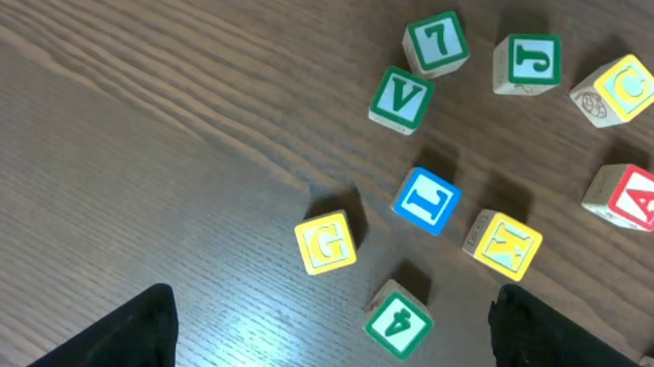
> A bar sliding in from the right side of the image would reach which one last, the green-lettered cube @ (526, 58) or the yellow-faced cube @ (324, 242)?
[A] the yellow-faced cube
[B] the green-lettered cube
A
> Scanning the photo from the right edge inward, does the green-lettered cube @ (526, 58) show up later than the yellow-faced cube @ (324, 242)?
[A] yes
[B] no
B
> Turning the image 90 degrees clockwise, in which half would the block @ (619, 89) land, bottom or top?
[A] bottom
[B] top
A
> Does the block @ (619, 89) fall inside the right half of the frame?
[A] yes
[B] no
A
